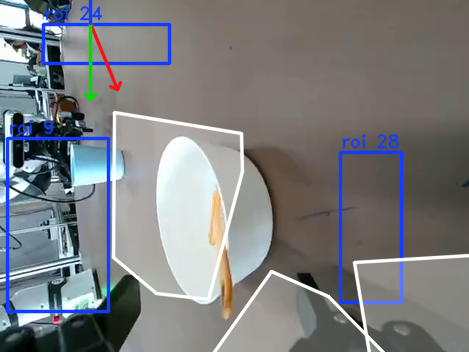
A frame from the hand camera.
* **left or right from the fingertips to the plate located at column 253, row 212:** right
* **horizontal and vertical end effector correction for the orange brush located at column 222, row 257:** right by 0.2 cm / up by 1.2 cm
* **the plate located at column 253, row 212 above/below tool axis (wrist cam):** up by 3.1 cm
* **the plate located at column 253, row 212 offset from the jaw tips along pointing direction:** 2.2 cm
